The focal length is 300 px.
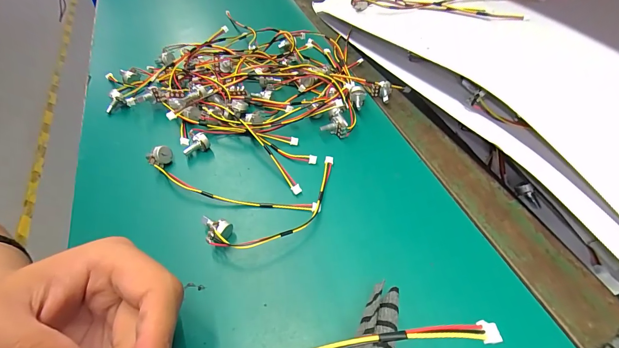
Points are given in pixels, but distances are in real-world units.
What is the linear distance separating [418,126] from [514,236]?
0.130 m

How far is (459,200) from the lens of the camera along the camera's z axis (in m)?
0.254

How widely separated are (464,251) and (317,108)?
180 mm

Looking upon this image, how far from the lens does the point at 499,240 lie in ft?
0.756

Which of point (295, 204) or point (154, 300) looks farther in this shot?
point (295, 204)

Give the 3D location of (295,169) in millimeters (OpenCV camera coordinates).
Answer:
(-13, -4, 279)

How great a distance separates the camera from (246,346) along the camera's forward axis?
0.627ft

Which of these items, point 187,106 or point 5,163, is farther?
point 5,163

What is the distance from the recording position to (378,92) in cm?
33.2

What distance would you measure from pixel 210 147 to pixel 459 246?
23.5 cm

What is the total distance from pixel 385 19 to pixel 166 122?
0.294m

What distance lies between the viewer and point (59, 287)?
0.142m

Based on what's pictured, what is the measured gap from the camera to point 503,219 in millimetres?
240

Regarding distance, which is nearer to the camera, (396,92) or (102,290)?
(102,290)

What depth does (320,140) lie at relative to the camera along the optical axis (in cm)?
30.4

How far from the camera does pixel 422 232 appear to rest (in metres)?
0.242

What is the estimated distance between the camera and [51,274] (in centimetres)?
14.4

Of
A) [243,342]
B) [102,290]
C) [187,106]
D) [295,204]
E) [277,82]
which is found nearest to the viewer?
[102,290]

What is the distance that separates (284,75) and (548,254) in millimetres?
291

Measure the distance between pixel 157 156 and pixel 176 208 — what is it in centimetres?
5.1

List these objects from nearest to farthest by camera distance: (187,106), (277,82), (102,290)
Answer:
1. (102,290)
2. (187,106)
3. (277,82)

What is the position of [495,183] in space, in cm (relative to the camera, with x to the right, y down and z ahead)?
(16.0, 0.8, 26.3)

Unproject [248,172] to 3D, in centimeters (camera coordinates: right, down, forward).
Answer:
(-5.6, -0.1, 27.9)
